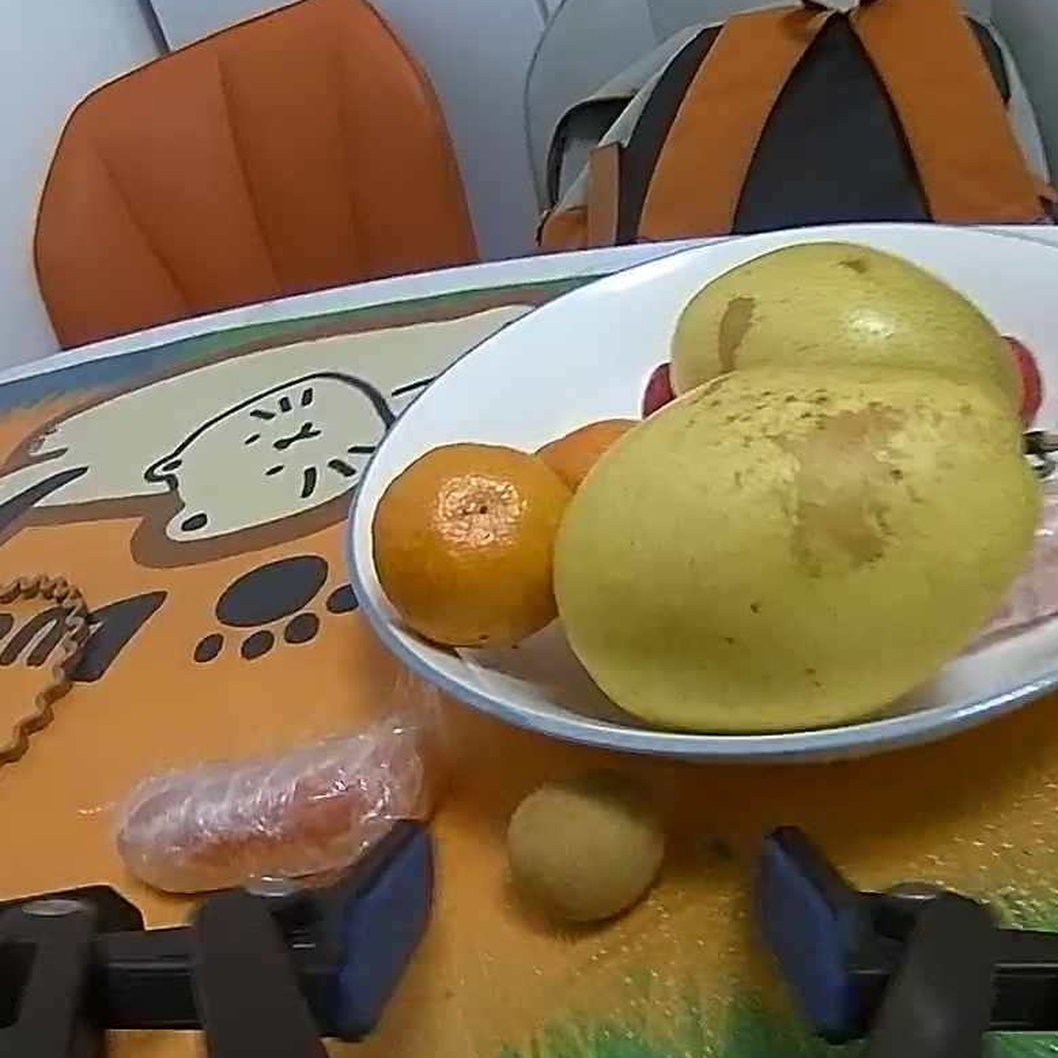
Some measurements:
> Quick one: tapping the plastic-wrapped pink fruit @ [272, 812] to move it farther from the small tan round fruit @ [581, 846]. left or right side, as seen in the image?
Right
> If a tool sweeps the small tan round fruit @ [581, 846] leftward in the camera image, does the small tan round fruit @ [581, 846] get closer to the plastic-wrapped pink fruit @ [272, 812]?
Yes
